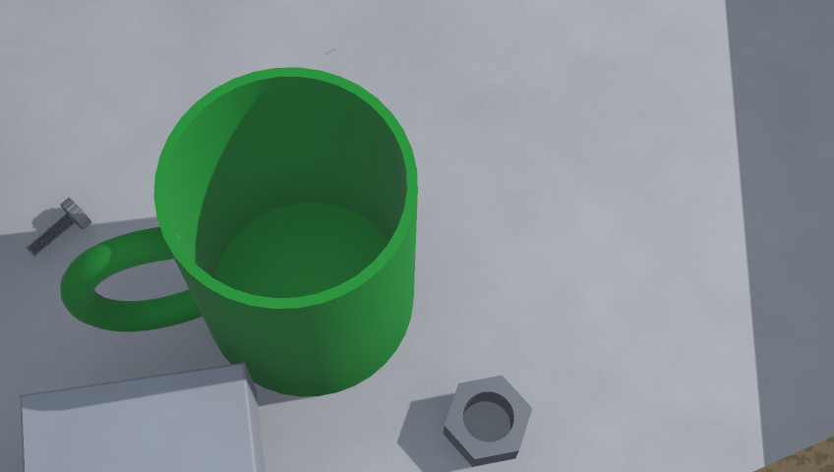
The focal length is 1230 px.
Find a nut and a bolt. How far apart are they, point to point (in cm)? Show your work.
Nut: pixel (497, 395), depth ~ 40.8 cm
Bolt: pixel (61, 225), depth ~ 43.1 cm
Difference across the image ~ 16.2 cm
Depth difference = 43.1 - 40.8 = 2.3 cm
Total distance = sqrt(difference across the image**2 + depth difference**2) = sqrt(16.2**2 + 2.3**2) = 16.4 cm
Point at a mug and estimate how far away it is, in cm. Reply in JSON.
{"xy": [276, 228], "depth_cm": 43.5}
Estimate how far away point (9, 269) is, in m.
0.433
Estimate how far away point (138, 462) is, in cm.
37.3
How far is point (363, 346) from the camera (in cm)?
38.3
